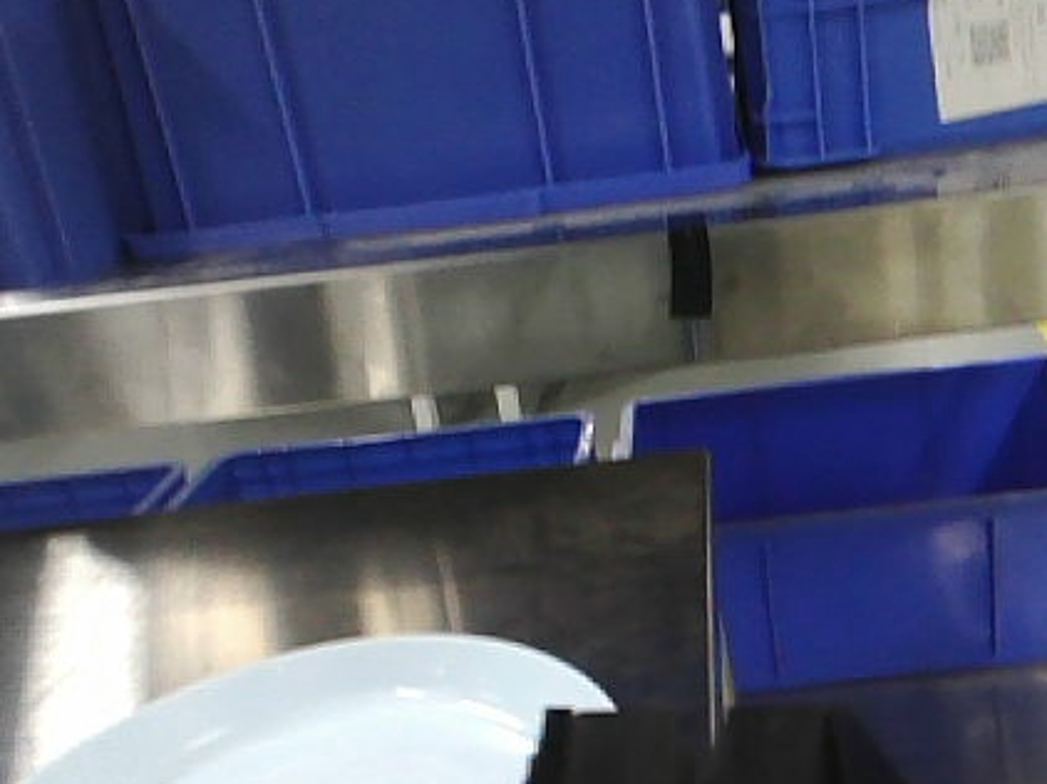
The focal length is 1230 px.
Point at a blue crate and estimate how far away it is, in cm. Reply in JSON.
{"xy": [924, 522], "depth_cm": 106.9}
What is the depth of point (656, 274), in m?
0.528
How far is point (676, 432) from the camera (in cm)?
134.0
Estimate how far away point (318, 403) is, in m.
0.551
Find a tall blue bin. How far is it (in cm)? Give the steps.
Location: (360, 65)
Opposite edges: (125, 89), (719, 22)
Apparent size = sqrt((719 - 125)^2 + (89 - 22)^2) = 598 px
Real size ≈ 33.1 cm
Depth = focal length * real size / apparent size = 1230 * 33.1 / 598 = 68.1 cm
